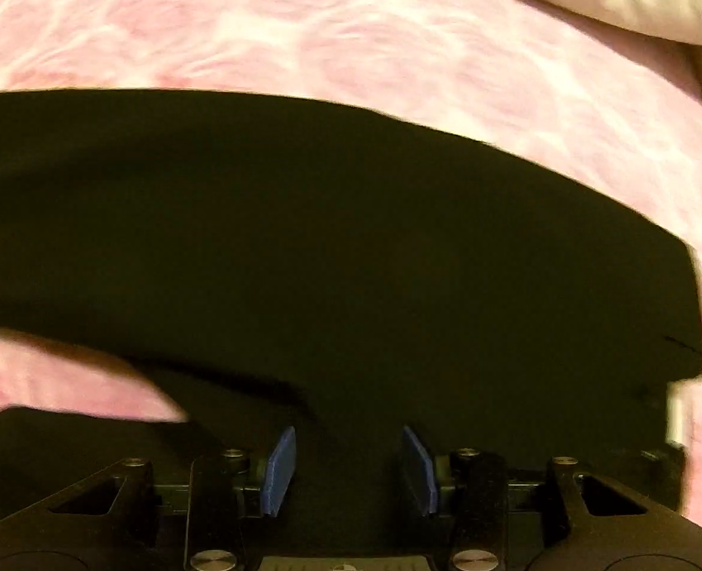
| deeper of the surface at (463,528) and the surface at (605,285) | the surface at (605,285) |
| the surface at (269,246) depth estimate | 22.6cm |
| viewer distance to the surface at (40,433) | 17.7cm |
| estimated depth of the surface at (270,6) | 32.2cm |
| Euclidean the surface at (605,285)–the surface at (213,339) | 23.1cm |
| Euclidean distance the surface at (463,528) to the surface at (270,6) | 38.8cm |
